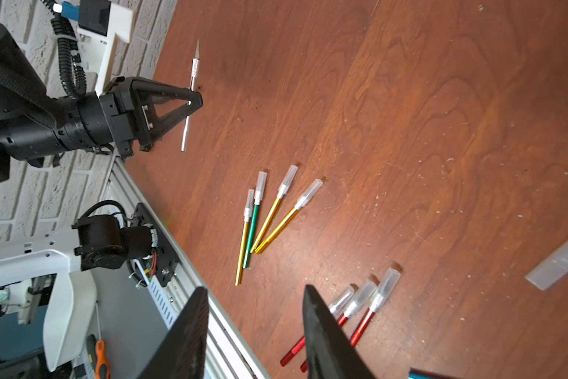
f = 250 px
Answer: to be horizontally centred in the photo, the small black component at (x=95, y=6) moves right.
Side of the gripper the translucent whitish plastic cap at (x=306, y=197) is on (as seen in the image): right
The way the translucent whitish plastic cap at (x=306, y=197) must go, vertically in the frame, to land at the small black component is up.
